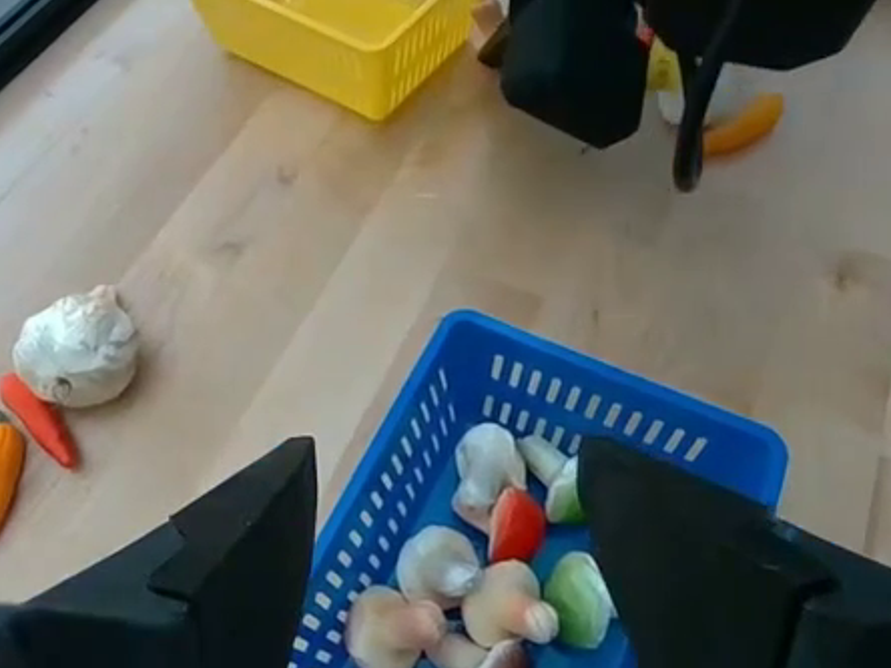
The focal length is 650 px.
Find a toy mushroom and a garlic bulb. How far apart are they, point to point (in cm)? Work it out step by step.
Toy mushroom: at (396, 626), depth ≈ 20.7 cm
Garlic bulb: at (75, 346), depth ≈ 25.2 cm
Difference in the image plane ≈ 15.4 cm
Depth difference = 25.2 - 20.7 = 4.5 cm
Distance = sqrt(difference in the image plane^2 + depth difference^2) = sqrt(15.4^2 + 4.5^2) = 16.0 cm
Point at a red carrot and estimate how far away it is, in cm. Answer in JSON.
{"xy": [41, 416], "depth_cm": 26.7}
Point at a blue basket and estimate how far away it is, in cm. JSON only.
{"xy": [494, 376], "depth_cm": 23.4}
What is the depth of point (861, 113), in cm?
32.9
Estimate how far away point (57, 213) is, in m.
0.34
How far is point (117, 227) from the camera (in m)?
0.33
